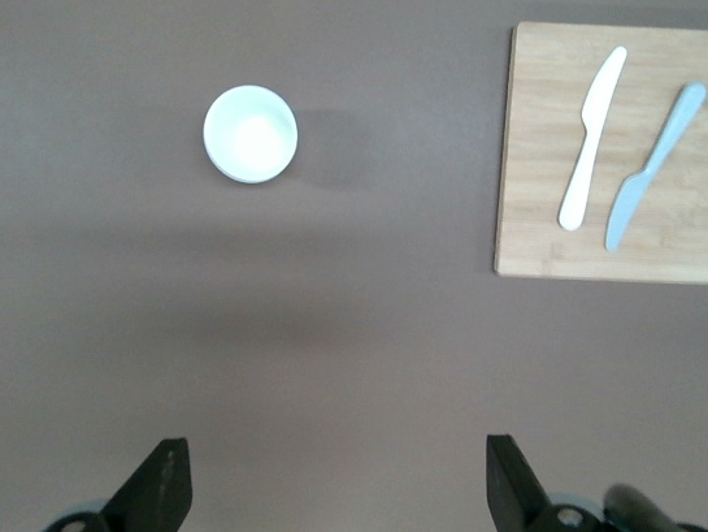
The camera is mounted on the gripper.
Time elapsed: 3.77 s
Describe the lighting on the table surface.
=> Dim and soft, with faint shadows.
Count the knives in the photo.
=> Two knives.
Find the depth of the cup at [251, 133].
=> 43.8 centimeters.
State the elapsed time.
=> The elapsed time is 3.77 s.
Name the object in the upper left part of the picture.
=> It is a round white cup or small bowl seen from above.
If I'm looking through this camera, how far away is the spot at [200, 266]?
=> 51.3 centimeters.
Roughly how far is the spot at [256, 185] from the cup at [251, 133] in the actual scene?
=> Roughly 7.0 centimeters in a straight line.
